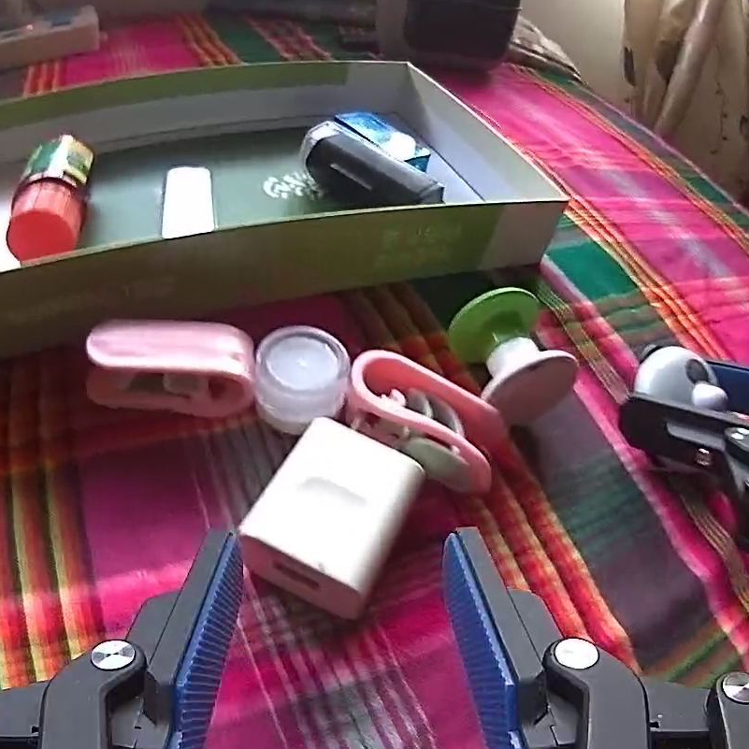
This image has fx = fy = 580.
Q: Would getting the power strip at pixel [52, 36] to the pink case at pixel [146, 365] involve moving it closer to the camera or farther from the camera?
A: closer
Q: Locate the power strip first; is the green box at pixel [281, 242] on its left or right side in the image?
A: right
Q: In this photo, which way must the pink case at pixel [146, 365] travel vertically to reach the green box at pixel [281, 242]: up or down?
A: up
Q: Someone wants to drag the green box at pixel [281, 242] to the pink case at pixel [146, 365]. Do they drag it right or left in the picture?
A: left
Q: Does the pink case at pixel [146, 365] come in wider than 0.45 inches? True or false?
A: true
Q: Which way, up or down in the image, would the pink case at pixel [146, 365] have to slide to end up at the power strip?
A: up
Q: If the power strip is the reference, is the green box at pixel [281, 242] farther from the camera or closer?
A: closer
